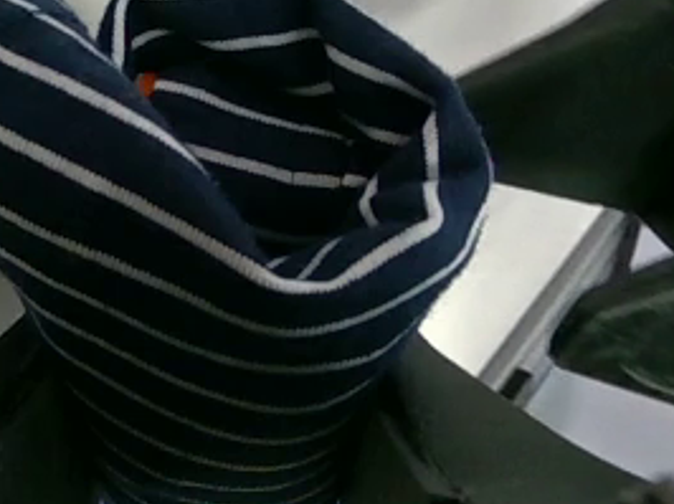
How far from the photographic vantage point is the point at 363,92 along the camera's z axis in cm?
11.4

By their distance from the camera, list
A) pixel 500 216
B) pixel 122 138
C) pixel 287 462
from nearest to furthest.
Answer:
pixel 122 138 < pixel 287 462 < pixel 500 216

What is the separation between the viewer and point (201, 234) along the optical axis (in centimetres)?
8.4

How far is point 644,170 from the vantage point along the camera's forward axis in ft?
0.78

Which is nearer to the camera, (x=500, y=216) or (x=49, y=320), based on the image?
(x=49, y=320)

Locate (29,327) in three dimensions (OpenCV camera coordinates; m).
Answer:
(-0.035, 0.009, 0.113)

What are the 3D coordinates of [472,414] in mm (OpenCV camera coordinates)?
(12, 14, 91)

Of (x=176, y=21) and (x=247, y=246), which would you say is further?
(x=176, y=21)

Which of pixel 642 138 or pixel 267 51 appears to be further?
pixel 642 138

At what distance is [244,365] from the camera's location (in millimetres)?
91

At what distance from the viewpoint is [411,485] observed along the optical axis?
7.6 centimetres

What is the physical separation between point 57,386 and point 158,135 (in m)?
0.03

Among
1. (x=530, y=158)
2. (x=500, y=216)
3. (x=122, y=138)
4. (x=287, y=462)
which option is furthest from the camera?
(x=500, y=216)

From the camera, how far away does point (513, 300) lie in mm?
529

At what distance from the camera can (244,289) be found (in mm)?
86

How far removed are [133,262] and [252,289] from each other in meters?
0.01

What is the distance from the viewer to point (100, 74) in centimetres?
8.6

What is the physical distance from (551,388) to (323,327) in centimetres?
65.1

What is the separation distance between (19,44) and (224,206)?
0.077ft

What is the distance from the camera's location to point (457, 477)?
0.246ft

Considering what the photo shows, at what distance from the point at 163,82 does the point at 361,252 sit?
1.63 inches

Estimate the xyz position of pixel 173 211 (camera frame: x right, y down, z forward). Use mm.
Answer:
(-14, -3, 83)
